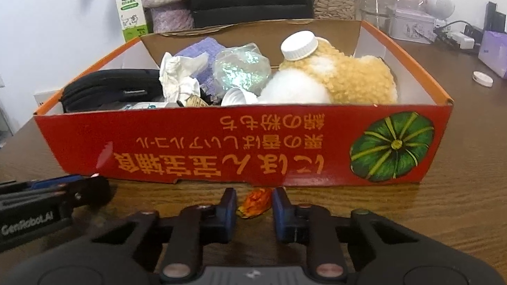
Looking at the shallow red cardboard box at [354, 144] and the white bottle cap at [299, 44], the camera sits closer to the shallow red cardboard box.
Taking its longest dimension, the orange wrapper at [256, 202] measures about 2.9 centimeters.
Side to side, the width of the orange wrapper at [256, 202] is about 1.7 centimeters.
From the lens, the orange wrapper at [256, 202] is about 16.9 centimeters away.
